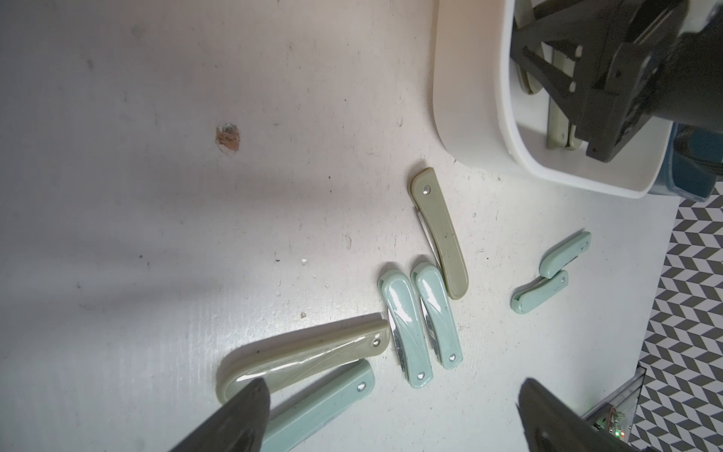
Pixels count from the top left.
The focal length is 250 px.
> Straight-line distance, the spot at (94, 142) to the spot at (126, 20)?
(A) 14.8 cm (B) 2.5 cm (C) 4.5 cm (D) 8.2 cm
(C)
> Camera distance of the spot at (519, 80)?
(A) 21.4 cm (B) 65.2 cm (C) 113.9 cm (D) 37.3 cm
(A)
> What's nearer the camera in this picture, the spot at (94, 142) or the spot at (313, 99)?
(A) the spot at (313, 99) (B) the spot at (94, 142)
(B)
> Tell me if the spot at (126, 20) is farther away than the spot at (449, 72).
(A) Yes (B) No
(B)
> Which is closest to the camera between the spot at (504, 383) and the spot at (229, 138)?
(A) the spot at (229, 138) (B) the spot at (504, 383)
(A)
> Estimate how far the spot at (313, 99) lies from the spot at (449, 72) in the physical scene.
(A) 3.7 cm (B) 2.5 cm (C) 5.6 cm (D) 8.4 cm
(D)
